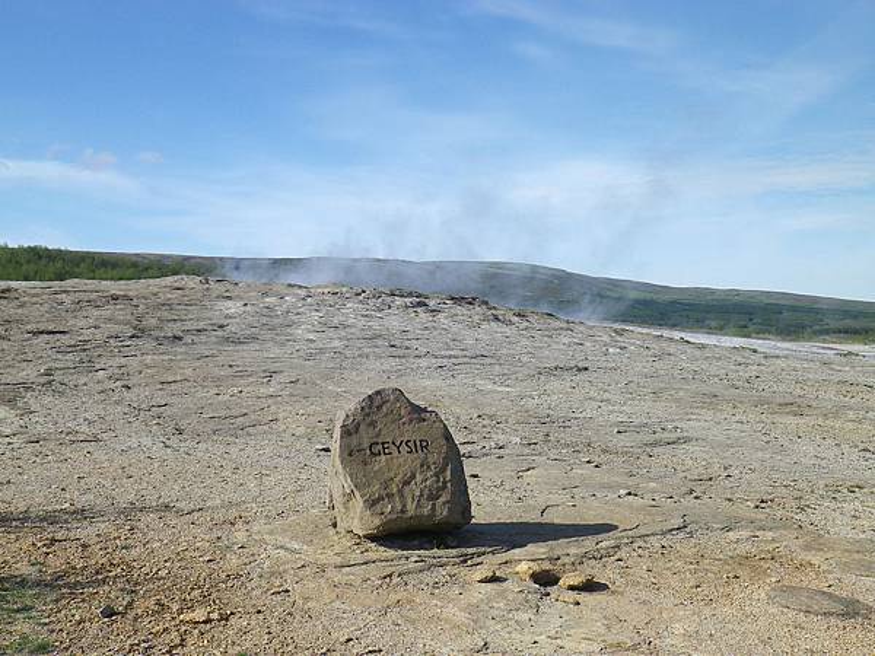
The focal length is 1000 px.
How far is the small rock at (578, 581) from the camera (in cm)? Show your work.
Edges: (558, 582), (594, 582)
True span ≈ 21.1 cm
Apparent span = 594 − 558 = 36 px
Distance = focal length × true span / apparent span = 1000 × 21.1 / 36 = 586.1 cm
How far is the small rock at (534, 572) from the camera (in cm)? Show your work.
Edges: (515, 566), (559, 580)
True span ≈ 27.6 cm
Apparent span = √((559 − 515)² + (580 − 566)²) = 46 px
Distance = focal length × true span / apparent span = 1000 × 27.6 / 46 = 600.0 cm
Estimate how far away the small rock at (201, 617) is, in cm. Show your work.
Edges: (178, 617), (230, 614)
True span ≈ 27.5 cm
Apparent span = √((230 − 178)² + (617 − 614)²) = 52 px
Distance = focal length × true span / apparent span = 1000 × 27.5 / 52 = 528.8 cm
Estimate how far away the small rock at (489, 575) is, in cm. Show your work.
Edges: (471, 580), (503, 576)
True span ≈ 19.0 cm
Apparent span = √((503 − 471)² + (580 − 576)²) = 32 px
Distance = focal length × true span / apparent span = 1000 × 19.0 / 32 = 593.8 cm
